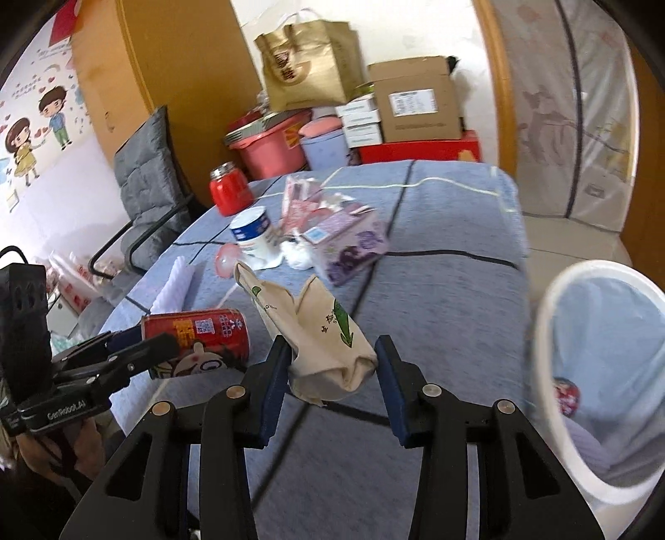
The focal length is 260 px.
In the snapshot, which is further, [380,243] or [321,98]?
[321,98]

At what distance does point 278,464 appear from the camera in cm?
13.3

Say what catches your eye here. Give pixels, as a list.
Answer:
- crumpled beige paper carton [316,337]
- white round bin [552,315]

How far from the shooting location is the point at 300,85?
628 millimetres

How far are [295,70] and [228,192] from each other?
0.48 m

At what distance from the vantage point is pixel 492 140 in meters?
0.66

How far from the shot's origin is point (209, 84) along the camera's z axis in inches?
26.80

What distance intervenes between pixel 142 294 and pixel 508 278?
1.739ft

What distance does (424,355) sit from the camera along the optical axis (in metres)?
0.17

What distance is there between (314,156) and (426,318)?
0.81 meters

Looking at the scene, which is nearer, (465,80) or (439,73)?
(439,73)

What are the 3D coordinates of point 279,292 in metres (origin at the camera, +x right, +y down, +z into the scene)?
(-0.026, 0.007, 0.130)

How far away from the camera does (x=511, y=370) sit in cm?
13.4

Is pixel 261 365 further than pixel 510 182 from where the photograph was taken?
No

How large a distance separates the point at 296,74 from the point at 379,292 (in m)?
0.75

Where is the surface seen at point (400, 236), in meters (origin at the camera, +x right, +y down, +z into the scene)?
(0.078, -0.047, 0.273)

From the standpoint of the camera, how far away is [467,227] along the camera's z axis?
249 millimetres

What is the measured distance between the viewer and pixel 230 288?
296 millimetres
